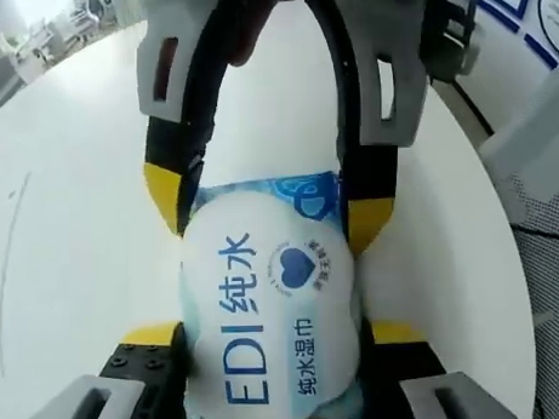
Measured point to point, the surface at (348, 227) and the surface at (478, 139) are 164 cm apart.
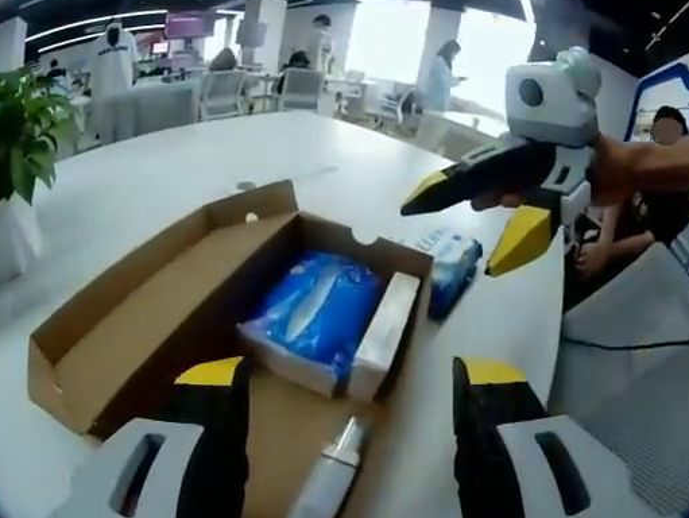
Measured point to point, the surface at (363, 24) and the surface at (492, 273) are 588 cm apart.
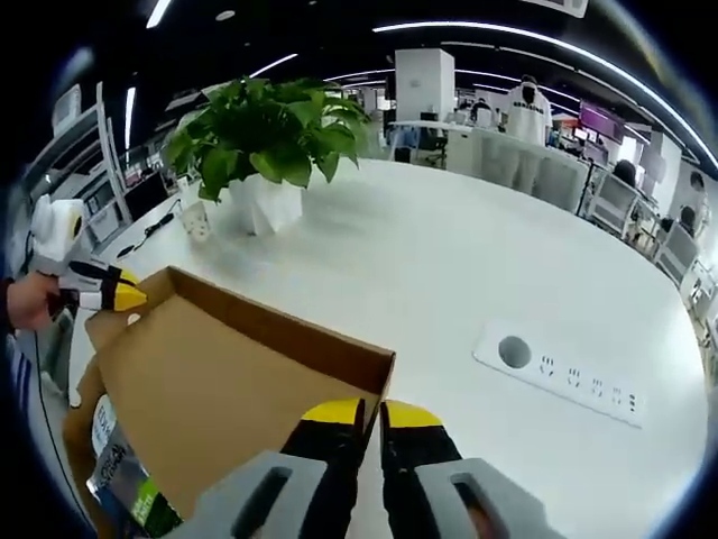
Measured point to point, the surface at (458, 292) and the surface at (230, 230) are 48 cm apart.
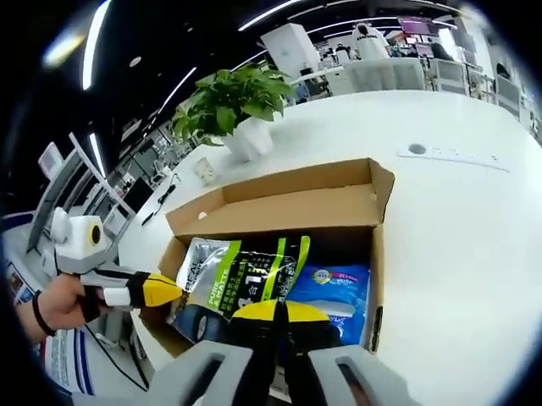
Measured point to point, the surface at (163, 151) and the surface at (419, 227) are 588 cm apart.
